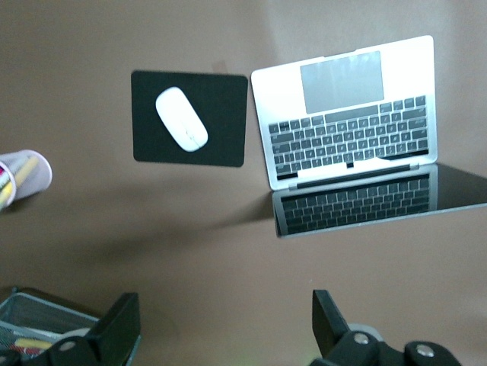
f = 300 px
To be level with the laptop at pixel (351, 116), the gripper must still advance 0.360 m.
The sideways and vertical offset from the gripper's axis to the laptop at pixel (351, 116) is 0.192 m to the right and 0.152 m up.
